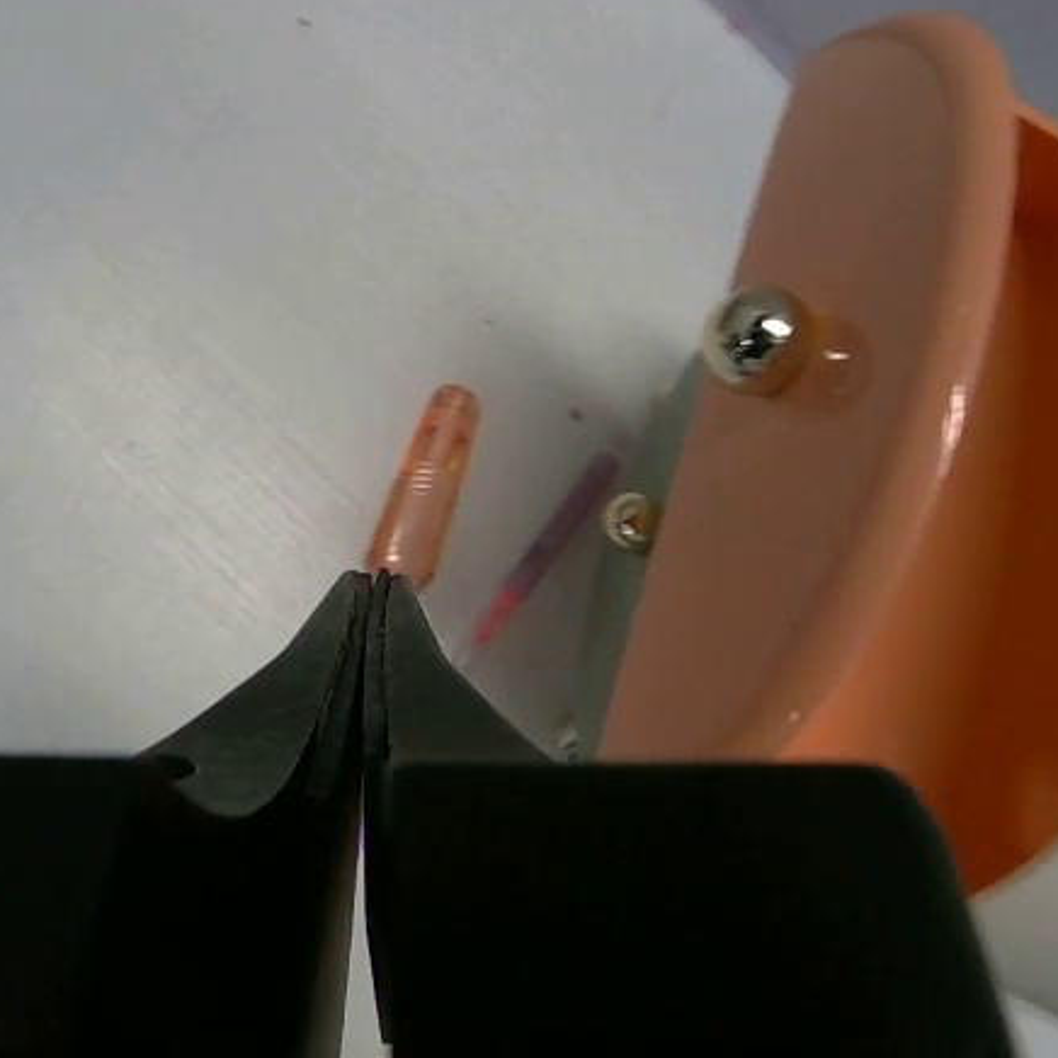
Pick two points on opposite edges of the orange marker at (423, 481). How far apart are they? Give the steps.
True span ~ 2.6 cm
Endpoints: (398, 472), (459, 495)
Span in pixels = sqrt((459 - 398)**2 + (495 - 472)**2) = 65 px
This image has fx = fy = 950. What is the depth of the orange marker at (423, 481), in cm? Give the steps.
Distance = focal length * true span / span in pixels = 950 * 2.6 / 65 = 38.0 cm
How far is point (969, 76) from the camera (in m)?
0.185
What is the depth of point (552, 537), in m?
0.402
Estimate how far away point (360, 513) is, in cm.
38.2
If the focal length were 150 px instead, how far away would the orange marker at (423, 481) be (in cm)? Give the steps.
Distance = focal length * true span / span in pixels = 150 * 2.6 / 65 = 6.0 cm
